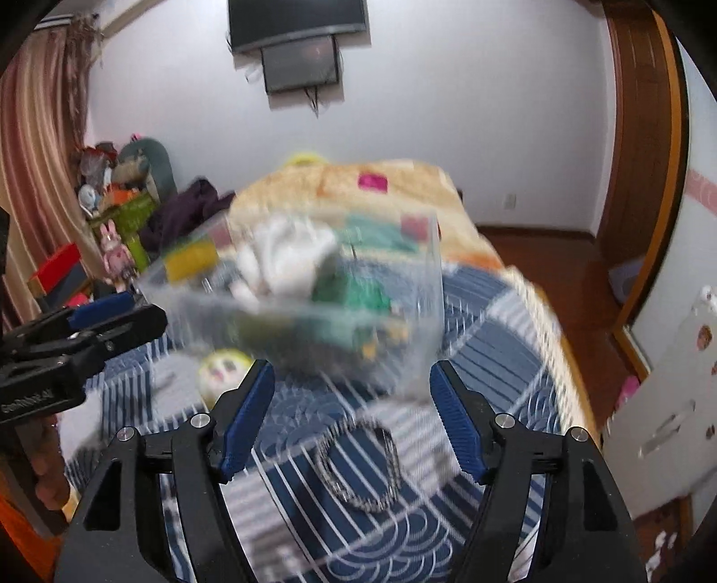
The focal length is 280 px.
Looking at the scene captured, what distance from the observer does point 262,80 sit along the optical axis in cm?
111.1

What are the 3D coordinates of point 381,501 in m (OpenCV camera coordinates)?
(0.018, 0.116, 0.127)

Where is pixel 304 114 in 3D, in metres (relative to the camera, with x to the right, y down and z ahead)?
(-0.246, -0.994, 1.252)

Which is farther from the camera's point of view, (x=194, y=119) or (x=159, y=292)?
(x=194, y=119)

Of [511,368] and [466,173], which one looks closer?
[511,368]

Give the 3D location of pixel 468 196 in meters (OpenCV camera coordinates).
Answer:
(0.719, -0.623, 1.508)

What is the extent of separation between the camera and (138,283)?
7.85 inches

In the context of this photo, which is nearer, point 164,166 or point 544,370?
point 544,370

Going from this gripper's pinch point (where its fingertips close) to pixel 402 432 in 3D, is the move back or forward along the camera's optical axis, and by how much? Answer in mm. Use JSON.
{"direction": "forward", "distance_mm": 34}

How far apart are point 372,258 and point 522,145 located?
161.8 centimetres

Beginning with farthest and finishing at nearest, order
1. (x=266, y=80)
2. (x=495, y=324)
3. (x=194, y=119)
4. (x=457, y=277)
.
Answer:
(x=194, y=119), (x=266, y=80), (x=457, y=277), (x=495, y=324)

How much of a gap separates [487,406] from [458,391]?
0.040ft

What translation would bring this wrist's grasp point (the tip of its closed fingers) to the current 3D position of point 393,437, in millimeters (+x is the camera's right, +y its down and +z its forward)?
(26, 53, 32)

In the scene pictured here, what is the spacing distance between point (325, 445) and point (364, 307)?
10.2cm

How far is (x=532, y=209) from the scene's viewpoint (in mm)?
1511

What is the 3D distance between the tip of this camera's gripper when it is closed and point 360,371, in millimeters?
58

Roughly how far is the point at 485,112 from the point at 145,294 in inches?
67.14

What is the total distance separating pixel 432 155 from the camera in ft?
4.51

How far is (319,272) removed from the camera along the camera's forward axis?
0.587 ft

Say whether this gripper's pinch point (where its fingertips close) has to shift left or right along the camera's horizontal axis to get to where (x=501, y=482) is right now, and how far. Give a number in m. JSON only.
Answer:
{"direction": "right", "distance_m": 0.036}

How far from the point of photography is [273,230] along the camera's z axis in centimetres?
19.3

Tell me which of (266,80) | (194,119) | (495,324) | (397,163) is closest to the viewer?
(495,324)

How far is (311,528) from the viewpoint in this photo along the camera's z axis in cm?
11.4

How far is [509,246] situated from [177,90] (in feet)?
7.59

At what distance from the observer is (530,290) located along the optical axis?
0.27 meters

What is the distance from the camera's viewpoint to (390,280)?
299 mm

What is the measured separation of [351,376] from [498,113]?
1.69 metres
